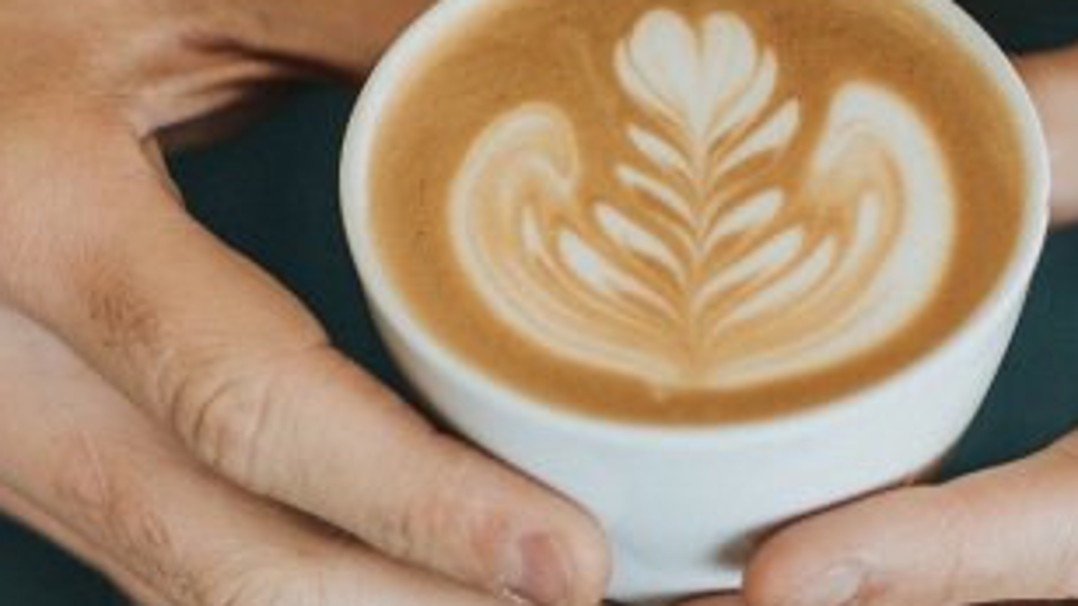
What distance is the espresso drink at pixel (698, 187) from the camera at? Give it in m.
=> 0.56
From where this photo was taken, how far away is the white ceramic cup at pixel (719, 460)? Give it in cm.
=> 51
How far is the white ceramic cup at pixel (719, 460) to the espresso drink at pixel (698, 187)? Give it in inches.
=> 2
